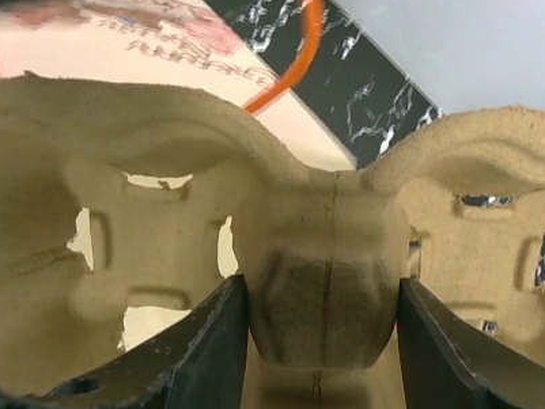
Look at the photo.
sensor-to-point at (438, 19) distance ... 0.516 metres
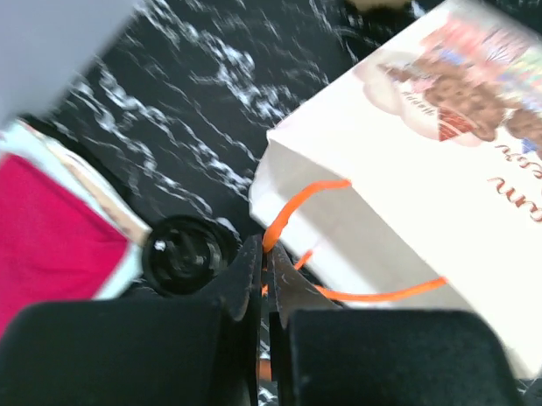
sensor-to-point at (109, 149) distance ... 0.489 metres
